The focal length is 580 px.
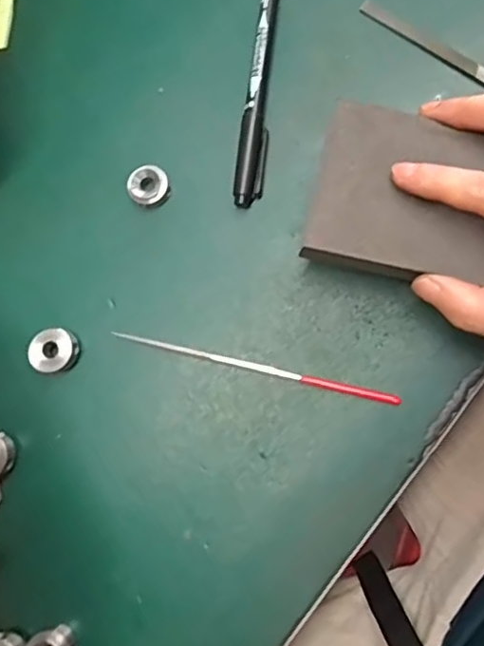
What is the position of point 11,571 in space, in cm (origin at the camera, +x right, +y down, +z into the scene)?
(-9.8, 10.5, 29.3)

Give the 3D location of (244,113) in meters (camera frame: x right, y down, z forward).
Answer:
(0.001, -0.106, 0.285)

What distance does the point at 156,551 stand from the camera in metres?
0.284

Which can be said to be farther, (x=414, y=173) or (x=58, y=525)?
(x=58, y=525)

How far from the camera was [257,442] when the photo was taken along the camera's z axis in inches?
11.01

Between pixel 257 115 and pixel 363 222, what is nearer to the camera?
pixel 363 222

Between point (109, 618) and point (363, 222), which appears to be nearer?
point (363, 222)

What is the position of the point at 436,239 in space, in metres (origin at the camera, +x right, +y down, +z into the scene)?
(0.082, -0.035, 0.236)

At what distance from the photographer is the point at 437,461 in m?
0.483

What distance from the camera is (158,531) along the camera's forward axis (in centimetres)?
28.4

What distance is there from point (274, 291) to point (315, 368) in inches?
1.63

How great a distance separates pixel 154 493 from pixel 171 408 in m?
0.037

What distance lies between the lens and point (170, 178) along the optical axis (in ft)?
0.970

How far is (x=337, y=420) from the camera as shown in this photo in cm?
27.4

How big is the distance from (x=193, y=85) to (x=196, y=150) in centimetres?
3.6

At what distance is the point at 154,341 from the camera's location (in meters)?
0.290

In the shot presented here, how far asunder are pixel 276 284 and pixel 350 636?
1.159 ft

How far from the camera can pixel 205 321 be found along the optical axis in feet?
0.949

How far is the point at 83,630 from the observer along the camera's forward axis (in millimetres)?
286

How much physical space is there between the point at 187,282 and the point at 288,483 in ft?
0.341

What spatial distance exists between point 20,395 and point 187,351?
79mm
